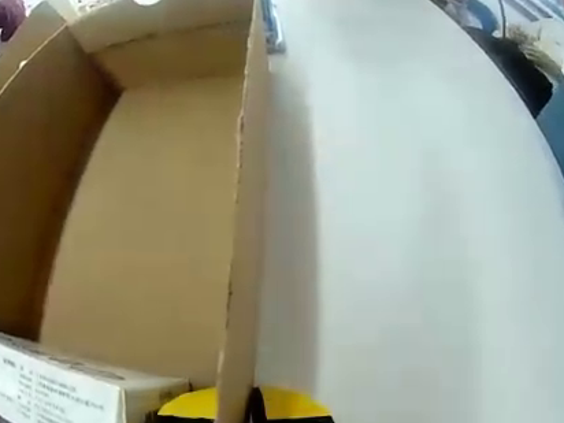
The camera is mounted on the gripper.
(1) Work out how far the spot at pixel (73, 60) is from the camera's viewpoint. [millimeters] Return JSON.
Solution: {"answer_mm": 159}
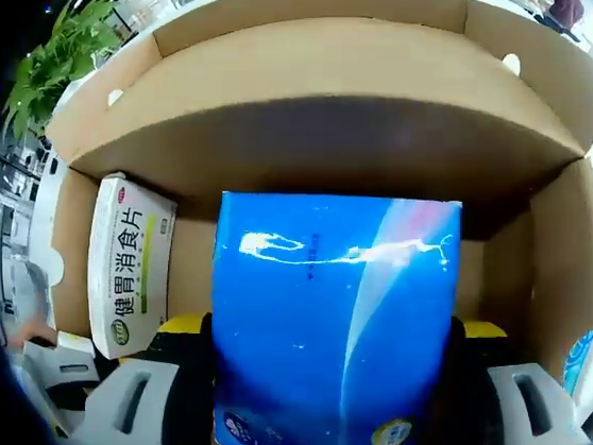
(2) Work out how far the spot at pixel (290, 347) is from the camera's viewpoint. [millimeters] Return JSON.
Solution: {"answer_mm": 63}
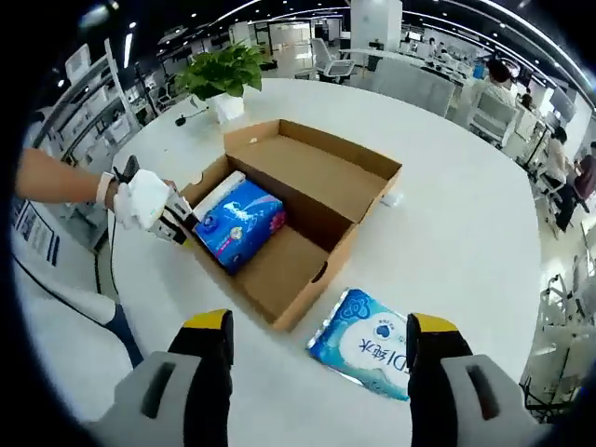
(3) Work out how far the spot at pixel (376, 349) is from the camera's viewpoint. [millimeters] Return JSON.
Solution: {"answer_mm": 169}
